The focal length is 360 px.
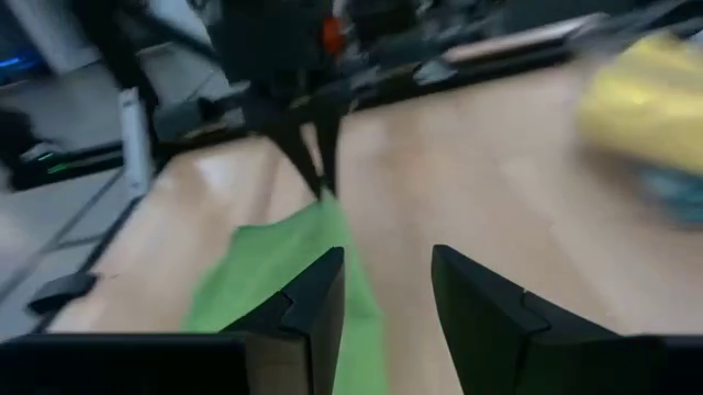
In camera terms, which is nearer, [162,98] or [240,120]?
[240,120]

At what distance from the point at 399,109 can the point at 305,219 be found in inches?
9.70

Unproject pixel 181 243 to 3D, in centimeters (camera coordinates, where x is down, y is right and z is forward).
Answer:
(4.4, -17.3, 35.7)

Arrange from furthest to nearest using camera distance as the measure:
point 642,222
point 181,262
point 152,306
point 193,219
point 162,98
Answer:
point 162,98
point 193,219
point 181,262
point 152,306
point 642,222

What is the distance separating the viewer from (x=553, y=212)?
27.9 centimetres

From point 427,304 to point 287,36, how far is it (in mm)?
184

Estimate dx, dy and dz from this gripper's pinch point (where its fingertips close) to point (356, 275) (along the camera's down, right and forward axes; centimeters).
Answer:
(3.8, -0.8, 15.6)

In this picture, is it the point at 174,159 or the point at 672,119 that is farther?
the point at 174,159

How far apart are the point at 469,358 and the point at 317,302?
0.038 metres

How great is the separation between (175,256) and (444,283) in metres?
0.319

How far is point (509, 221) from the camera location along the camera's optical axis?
282 millimetres

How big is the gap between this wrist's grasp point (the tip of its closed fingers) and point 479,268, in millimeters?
30

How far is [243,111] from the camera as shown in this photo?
23.5 centimetres

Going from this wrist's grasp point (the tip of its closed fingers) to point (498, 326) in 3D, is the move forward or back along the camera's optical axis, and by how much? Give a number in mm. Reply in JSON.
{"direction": "back", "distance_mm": 42}

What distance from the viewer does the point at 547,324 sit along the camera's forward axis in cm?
6.0

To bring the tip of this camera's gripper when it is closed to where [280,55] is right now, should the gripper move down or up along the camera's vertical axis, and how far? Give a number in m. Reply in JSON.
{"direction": "up", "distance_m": 0.096}

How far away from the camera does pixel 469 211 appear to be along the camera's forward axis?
30.1 cm

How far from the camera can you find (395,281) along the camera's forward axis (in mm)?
259

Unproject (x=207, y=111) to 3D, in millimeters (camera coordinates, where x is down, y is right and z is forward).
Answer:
(-61, -101, 245)

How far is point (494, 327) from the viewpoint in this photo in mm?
68

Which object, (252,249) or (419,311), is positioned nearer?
(419,311)

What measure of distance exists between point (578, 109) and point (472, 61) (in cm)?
26.2

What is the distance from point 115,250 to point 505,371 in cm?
41.7

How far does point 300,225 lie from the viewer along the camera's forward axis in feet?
1.058

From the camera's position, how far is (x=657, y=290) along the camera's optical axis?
21.0 cm

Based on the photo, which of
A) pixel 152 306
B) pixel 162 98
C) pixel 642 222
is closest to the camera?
pixel 642 222

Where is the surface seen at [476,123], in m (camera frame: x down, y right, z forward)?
(-0.090, 0.144, 0.417)
